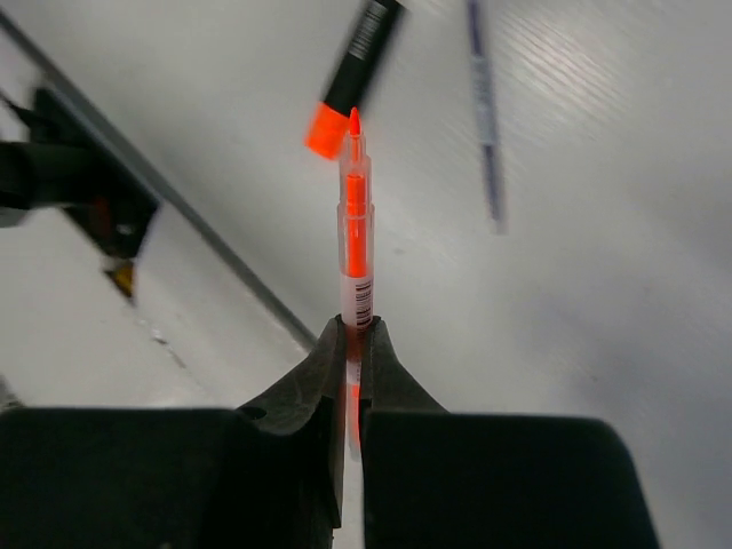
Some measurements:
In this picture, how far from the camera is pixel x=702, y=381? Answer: The depth is 9.6 inches.
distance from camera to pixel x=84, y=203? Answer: Roughly 17.2 inches.
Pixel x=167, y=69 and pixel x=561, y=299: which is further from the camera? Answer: Pixel x=167, y=69 is further.
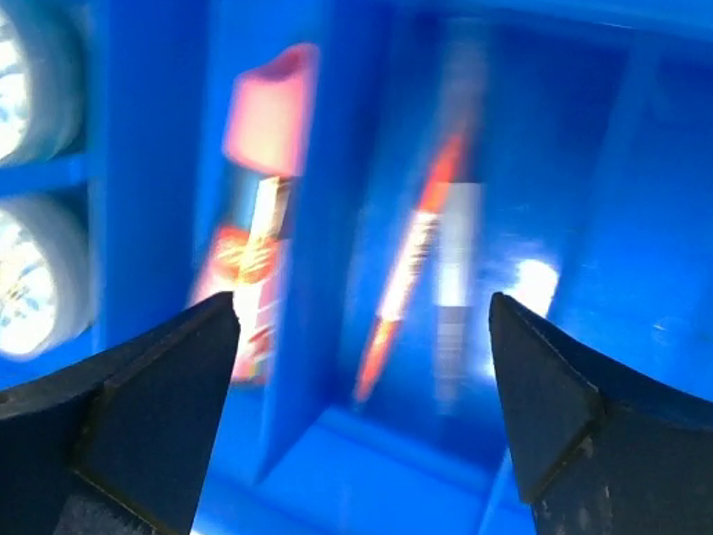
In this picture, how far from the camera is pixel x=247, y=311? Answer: The depth is 8.3 inches.
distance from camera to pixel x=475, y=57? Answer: Roughly 7.3 inches.
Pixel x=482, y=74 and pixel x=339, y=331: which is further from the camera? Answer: Pixel x=339, y=331 is further.
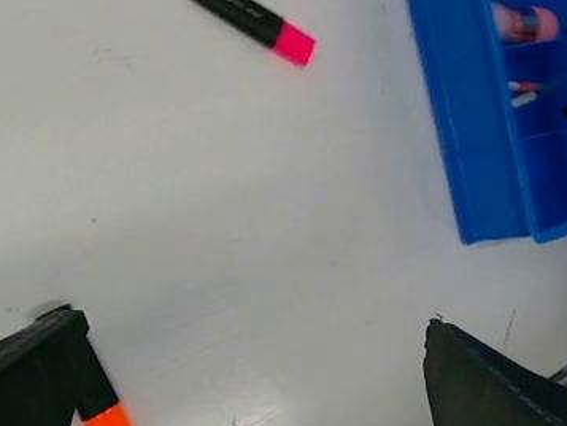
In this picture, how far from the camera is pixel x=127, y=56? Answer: The depth is 17.6 inches.
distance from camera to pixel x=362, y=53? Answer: Roughly 22.2 inches.
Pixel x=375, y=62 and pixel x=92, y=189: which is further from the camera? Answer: Pixel x=375, y=62 is further.
